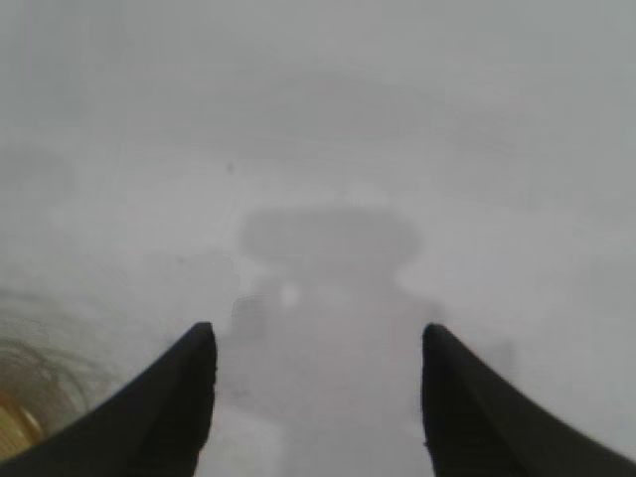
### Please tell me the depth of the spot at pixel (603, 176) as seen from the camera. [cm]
The spot at pixel (603, 176) sits about 27.3 cm away.

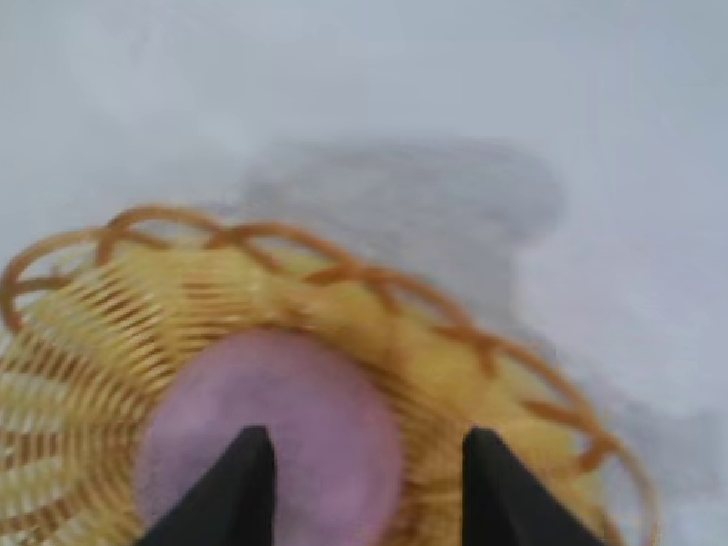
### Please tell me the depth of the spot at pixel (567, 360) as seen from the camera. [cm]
The spot at pixel (567, 360) sits about 22.2 cm away.

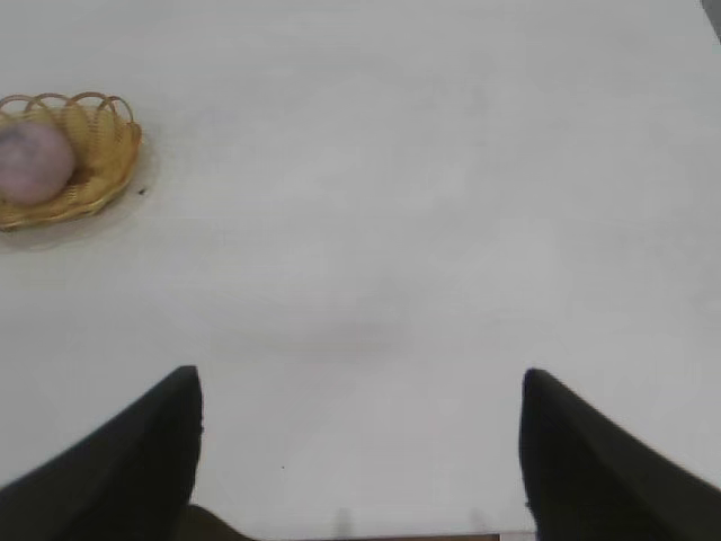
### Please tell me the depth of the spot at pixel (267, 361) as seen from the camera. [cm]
The spot at pixel (267, 361) sits about 36.4 cm away.

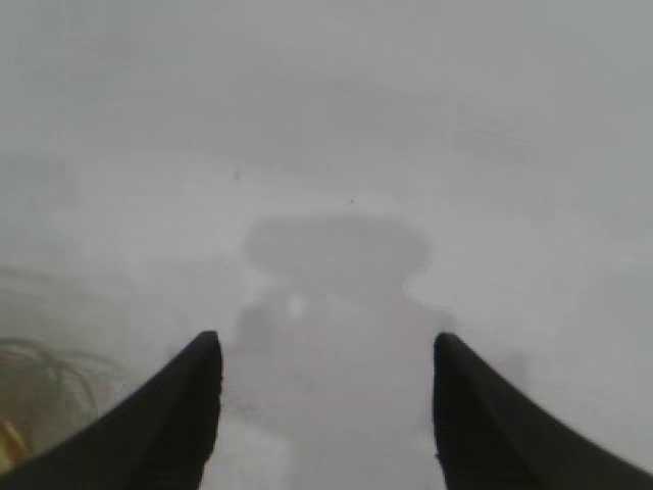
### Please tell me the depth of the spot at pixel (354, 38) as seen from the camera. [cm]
The spot at pixel (354, 38) sits about 28.9 cm away.

